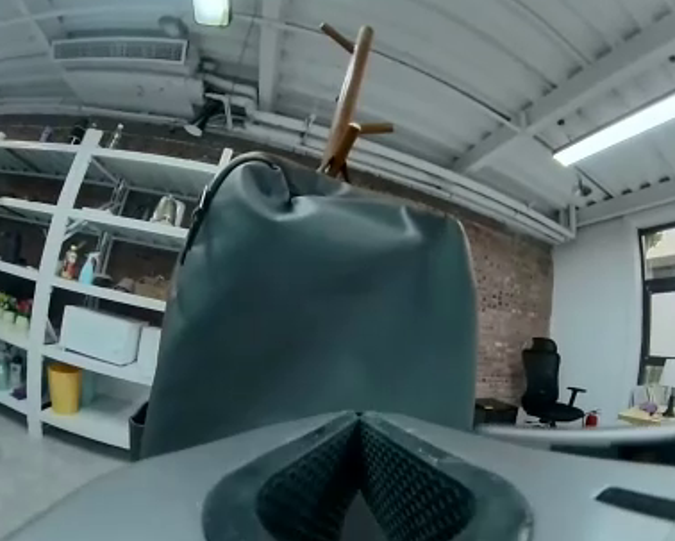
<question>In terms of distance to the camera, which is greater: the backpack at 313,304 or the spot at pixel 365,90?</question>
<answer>the spot at pixel 365,90</answer>
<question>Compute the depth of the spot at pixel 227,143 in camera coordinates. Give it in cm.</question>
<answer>217.1 cm</answer>
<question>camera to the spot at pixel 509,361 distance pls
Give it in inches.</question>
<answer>99.8 in</answer>
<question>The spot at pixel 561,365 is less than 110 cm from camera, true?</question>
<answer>no</answer>
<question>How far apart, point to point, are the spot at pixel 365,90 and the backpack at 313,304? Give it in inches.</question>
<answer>89.3 in</answer>
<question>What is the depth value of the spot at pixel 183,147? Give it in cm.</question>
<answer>207.3 cm</answer>
